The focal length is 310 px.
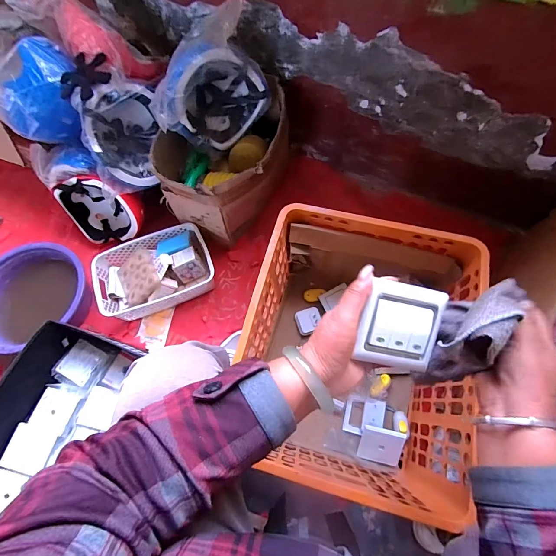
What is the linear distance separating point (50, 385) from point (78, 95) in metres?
0.662

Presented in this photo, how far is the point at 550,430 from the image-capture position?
261 millimetres

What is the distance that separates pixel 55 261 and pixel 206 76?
0.711 meters

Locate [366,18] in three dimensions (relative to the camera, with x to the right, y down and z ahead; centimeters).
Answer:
(17.6, -51.6, 62.7)

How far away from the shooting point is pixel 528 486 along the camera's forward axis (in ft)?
0.819

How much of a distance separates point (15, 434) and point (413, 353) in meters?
0.862

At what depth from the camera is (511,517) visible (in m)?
0.253

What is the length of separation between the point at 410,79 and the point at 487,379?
2.126ft

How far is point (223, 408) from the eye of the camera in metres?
0.278

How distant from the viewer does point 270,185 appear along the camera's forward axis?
0.864m

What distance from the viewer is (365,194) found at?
1.000 metres

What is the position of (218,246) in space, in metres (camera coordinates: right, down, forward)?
(-0.175, -0.092, 0.922)

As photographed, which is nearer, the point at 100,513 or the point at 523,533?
the point at 100,513

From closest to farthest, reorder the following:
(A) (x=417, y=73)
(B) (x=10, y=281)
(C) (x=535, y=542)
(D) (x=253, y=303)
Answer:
(C) (x=535, y=542) → (D) (x=253, y=303) → (A) (x=417, y=73) → (B) (x=10, y=281)

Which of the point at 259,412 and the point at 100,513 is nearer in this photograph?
the point at 100,513

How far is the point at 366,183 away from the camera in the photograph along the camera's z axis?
0.977 m

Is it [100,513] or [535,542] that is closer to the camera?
[100,513]

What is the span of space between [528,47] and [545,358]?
59.4 centimetres

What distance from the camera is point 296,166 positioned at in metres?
1.028

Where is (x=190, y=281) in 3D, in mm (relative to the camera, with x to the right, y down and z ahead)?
(-237, 9, 855)

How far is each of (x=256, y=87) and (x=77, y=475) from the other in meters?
0.805

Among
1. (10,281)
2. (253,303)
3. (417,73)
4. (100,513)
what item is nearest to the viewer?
(100,513)

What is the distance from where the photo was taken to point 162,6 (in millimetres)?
776
